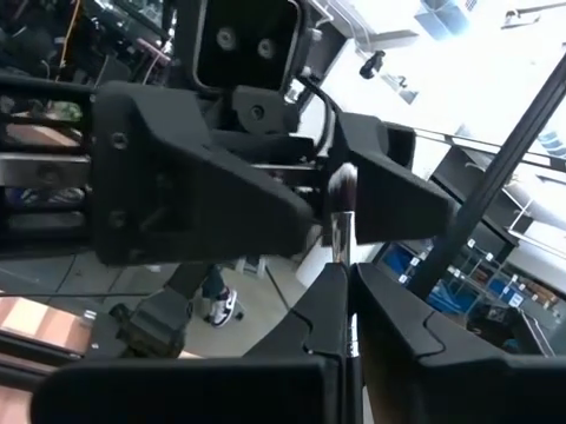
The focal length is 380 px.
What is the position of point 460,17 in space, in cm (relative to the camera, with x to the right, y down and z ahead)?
(158.2, -174.4, 326.9)

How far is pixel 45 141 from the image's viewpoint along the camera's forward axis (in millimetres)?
135

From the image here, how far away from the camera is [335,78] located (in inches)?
199.17

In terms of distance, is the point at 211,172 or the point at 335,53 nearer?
the point at 211,172

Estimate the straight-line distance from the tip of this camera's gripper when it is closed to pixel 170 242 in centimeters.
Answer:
6.0

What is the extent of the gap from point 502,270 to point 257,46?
5.737 metres

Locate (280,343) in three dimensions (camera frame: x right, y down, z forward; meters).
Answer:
(0.000, 0.021, 0.062)

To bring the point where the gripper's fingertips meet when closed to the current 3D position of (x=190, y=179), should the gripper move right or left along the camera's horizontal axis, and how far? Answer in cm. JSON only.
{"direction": "left", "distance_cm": 4.8}

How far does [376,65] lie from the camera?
189.61 inches

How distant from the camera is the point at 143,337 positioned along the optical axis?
0.552m

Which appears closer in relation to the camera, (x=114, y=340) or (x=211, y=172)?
(x=211, y=172)

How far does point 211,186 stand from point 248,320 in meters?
3.291

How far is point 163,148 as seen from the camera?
11.6cm

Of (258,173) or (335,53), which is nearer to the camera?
(258,173)

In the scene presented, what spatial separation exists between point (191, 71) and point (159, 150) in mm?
69

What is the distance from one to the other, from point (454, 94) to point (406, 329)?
4854 millimetres

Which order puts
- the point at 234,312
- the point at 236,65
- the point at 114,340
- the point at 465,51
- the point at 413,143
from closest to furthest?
the point at 236,65
the point at 413,143
the point at 114,340
the point at 234,312
the point at 465,51

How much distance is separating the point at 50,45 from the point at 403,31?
3.812 metres

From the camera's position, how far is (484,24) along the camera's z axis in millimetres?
3196

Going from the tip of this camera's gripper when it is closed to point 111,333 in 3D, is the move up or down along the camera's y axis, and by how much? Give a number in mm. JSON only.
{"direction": "down", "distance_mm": 185}

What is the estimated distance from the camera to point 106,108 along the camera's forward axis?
12.1 centimetres

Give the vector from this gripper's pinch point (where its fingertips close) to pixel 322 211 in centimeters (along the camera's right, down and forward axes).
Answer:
(-0.2, -2.0, 6.5)

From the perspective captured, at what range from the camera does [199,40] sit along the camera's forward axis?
0.548 ft

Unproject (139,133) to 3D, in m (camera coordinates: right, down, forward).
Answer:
(-0.045, -0.025, 0.126)

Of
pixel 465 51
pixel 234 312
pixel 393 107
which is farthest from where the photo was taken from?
pixel 393 107

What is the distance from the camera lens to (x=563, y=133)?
3365 mm

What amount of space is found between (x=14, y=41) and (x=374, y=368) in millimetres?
5007
